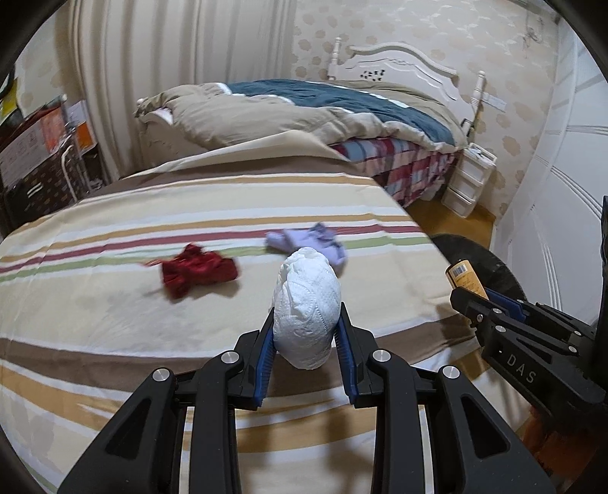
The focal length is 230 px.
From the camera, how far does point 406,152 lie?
2.453 ft

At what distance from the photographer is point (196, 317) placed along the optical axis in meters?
0.154

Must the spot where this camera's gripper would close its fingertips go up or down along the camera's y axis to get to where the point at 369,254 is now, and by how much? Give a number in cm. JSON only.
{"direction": "up", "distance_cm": 3.6}

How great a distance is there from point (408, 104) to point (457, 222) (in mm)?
967

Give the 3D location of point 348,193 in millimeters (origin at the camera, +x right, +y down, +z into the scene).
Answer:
(57, -81, 296)

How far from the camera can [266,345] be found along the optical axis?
0.282 feet

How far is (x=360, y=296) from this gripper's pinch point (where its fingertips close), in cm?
7.0

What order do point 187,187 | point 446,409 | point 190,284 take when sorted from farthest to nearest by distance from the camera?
point 187,187 → point 190,284 → point 446,409

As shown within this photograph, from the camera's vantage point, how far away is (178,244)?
0.202 metres

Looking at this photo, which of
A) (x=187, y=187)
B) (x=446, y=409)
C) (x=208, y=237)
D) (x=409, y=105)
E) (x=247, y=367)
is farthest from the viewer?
(x=409, y=105)

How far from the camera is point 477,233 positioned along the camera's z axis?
1469 millimetres

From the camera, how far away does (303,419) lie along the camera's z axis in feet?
0.377

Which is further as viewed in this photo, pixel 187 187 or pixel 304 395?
pixel 187 187

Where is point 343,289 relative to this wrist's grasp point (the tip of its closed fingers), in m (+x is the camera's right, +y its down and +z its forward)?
(0.031, -0.007, 0.057)

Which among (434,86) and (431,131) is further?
(434,86)

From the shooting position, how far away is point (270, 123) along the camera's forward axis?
1.279ft

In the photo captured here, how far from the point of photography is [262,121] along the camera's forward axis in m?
0.396

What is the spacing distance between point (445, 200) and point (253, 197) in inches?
73.60

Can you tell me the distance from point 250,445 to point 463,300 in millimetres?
171

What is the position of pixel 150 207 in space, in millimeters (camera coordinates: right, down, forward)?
(-191, -59, 238)

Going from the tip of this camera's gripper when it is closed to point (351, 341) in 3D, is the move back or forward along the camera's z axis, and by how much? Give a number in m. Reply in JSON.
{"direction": "back", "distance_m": 0.046}

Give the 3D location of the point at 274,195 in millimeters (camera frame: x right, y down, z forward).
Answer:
(-37, -73, 274)

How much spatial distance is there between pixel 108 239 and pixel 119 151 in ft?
5.725

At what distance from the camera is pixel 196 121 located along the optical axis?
1.507 ft

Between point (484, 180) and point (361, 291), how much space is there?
1880 millimetres

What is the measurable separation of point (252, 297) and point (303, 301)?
0.298 feet
